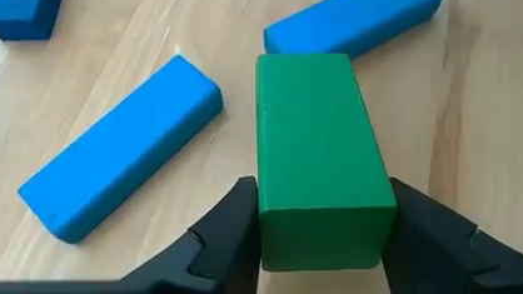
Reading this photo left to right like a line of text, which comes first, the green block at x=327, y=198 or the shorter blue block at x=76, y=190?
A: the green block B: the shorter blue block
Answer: B: the shorter blue block
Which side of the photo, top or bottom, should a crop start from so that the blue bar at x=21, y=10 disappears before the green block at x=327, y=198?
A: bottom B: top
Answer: B: top
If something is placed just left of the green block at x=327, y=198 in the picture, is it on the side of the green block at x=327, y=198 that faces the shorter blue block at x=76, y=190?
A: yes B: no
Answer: A: yes
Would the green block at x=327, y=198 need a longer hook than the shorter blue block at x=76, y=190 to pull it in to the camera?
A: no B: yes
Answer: A: no
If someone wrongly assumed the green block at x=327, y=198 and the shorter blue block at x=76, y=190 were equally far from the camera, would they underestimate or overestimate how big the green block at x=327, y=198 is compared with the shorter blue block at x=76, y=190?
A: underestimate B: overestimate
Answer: B: overestimate
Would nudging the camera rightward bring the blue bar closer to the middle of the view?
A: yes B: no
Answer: B: no
